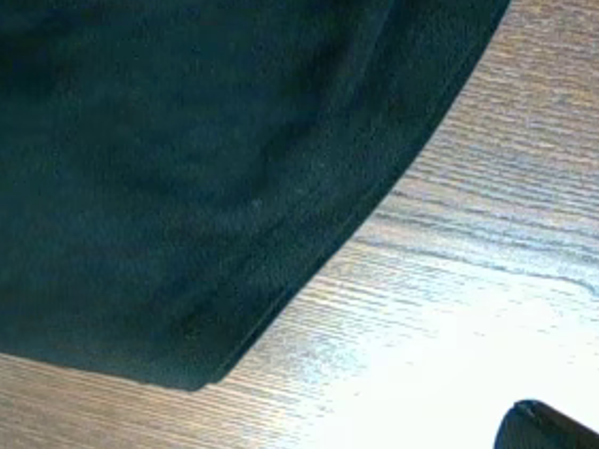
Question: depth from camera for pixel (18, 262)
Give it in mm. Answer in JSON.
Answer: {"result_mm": 243}

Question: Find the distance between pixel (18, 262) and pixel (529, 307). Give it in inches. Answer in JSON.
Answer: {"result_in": 7.4}

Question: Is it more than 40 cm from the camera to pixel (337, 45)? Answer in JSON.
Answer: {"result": false}

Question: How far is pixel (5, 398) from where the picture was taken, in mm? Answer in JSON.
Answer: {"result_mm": 279}

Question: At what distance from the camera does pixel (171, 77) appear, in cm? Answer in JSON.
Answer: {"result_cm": 22.9}

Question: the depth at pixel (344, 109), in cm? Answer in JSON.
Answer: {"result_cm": 23.4}

